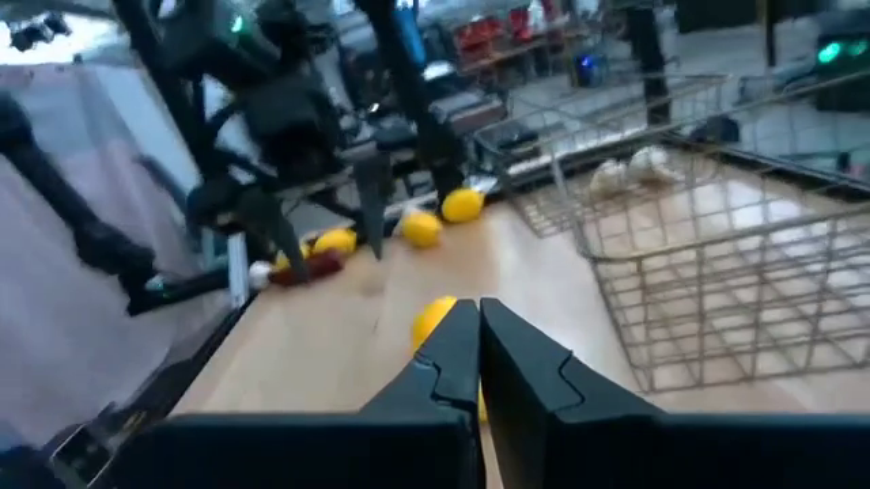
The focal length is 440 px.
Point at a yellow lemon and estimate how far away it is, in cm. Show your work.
Pixel: (464, 203)
Opposite edges: (442, 205), (483, 205)
Apparent span = 483 - 442 = 41 px
True span: about 6.4 cm
Depth = focal length * true span / apparent span = 440 * 6.4 / 41 = 68.7 cm
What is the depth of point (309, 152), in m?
0.342
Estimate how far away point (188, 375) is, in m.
0.532
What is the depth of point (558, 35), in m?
4.049
